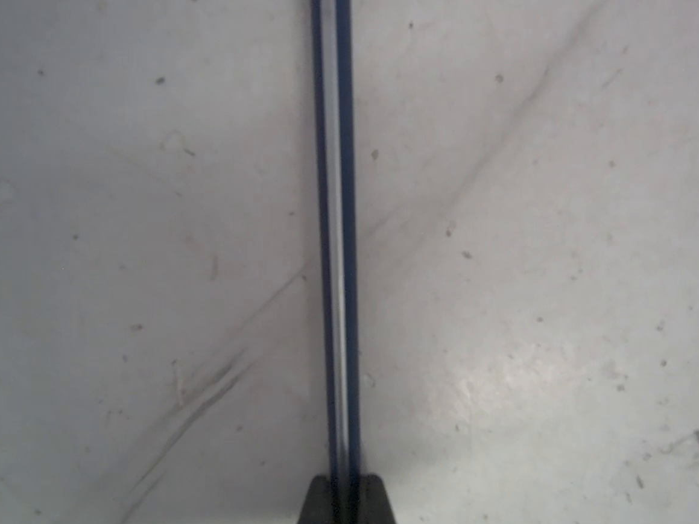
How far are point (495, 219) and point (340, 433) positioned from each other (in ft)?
0.182

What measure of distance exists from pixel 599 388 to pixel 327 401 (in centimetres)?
6.5

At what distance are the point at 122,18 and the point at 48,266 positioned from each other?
4.8 cm

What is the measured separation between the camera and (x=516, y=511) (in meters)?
0.102

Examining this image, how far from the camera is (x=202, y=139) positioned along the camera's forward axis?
0.263 feet

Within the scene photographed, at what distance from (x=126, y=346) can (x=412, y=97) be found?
0.077 m

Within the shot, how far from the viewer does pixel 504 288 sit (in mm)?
90

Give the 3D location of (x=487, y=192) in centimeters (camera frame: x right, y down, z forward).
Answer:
(2.9, -1.4, 8.6)

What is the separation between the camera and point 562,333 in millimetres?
93

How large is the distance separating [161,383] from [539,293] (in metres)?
0.086

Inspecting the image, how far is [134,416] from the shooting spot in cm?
9.1

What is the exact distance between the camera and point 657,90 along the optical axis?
8.4 centimetres

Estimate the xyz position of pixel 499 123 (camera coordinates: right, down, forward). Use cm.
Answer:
(3.0, -2.6, 8.3)

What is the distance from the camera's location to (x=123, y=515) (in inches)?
3.77

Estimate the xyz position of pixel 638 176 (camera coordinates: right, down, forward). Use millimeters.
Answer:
(62, -17, 87)

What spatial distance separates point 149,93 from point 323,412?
0.236 ft

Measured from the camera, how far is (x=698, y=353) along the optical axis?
0.097 meters

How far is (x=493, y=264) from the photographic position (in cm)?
8.9
